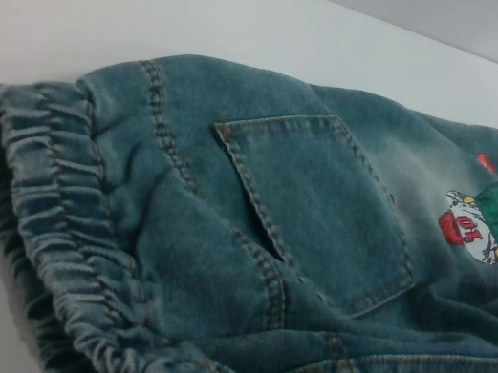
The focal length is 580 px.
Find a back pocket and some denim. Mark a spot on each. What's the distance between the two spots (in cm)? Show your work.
Back pocket: pixel (322, 203), depth ≈ 32.8 cm
Denim: pixel (225, 231), depth ≈ 24.9 cm
Offset across the image ≈ 5.7 cm
Depth offset = 32.8 − 24.9 = 7.9 cm
Distance = √(offset across the image² + depth offset²) = √(5.7² + 7.9²) = 9.7 cm
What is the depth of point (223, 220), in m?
0.255
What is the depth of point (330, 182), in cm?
34.1
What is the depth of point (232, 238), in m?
0.248
